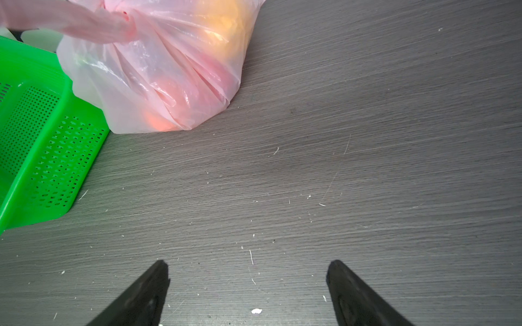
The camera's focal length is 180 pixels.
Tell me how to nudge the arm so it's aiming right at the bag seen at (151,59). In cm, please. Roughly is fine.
11 cm to the left, then 9 cm up
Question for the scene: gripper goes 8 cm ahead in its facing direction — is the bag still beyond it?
yes
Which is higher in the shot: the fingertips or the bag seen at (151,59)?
the bag seen at (151,59)
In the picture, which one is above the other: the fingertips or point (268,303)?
the fingertips
